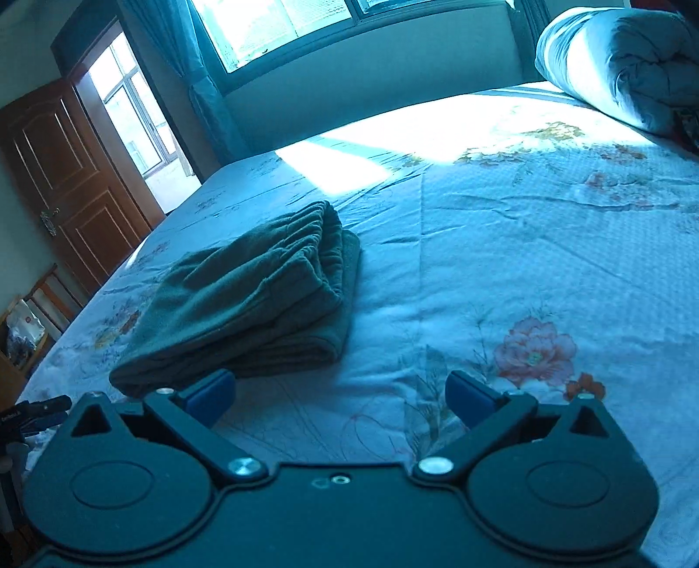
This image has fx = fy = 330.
<question>What's the distance between the floral bedsheet at (524, 262) and the spot at pixel (312, 374)?</question>
<answer>~214 mm</answer>
<question>does the floral bedsheet at (524, 262) exceed 200 mm in distance from the camera</question>
<answer>Yep</answer>
<question>Is distance camera to the spot at pixel (434, 275) smaller than 230 mm?</question>
<answer>Nope</answer>
<question>How much is the distance from the folded grey-green fleece pants at (245, 297) to the spot at pixel (288, 427)?</question>
<answer>Somewhere around 115 mm.</answer>
<question>Tell me how far into the scene the folded grey-green fleece pants at (245, 297) sits, measured from the camera.</question>
<answer>Maybe 273 mm.</answer>
